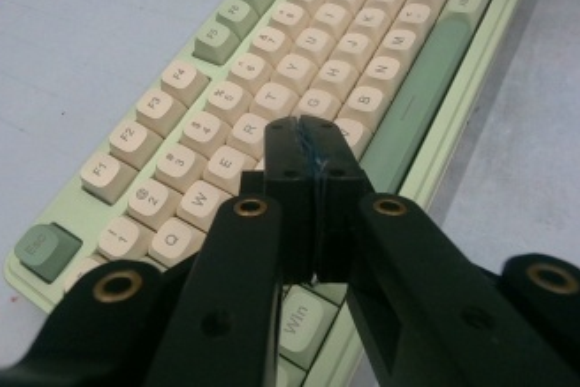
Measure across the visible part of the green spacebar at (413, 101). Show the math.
Actual size ≈ 1.8 cm
Opposite edges: (396, 93), (434, 112)
Apparent size = √((434 - 396)² + (112 - 93)²) = 42 px
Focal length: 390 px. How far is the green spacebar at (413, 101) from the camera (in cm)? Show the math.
Distance from the camera = focal length · actual size / apparent size = 390 · 1.8 / 42 = 16.7 cm
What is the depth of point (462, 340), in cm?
4.7
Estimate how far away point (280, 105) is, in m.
0.169
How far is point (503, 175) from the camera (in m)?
0.166
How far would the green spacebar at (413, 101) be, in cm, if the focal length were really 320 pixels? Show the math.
Distance from the camera = focal length · actual size / apparent size = 320 · 1.8 / 42 = 13.7 cm
